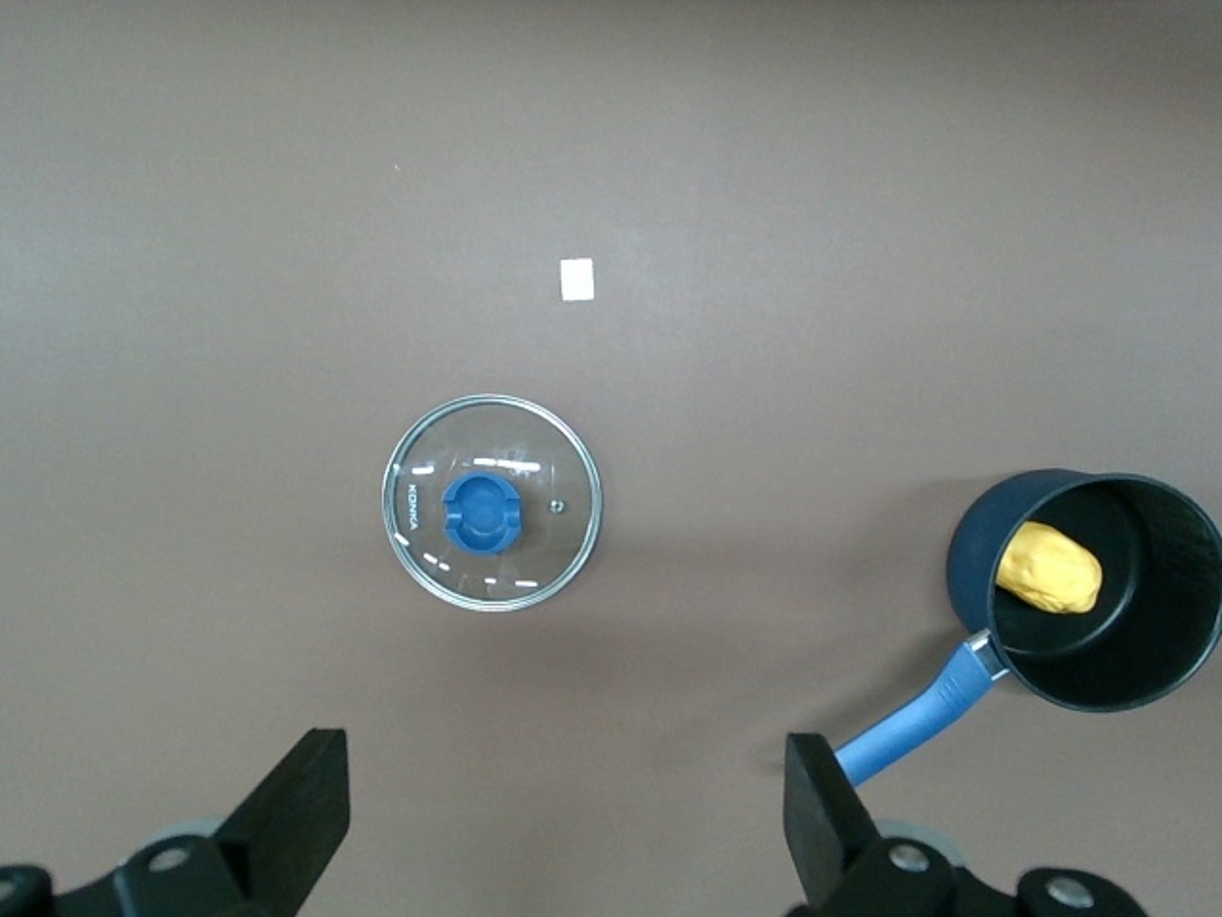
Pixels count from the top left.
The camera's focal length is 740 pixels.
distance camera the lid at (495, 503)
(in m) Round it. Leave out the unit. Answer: 0.53
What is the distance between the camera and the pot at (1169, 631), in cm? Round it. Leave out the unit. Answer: 54
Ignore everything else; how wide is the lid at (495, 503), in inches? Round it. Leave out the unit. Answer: 7
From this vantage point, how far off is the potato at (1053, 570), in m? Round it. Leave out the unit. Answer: 0.54
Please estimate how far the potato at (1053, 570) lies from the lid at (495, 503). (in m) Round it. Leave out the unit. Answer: 0.41
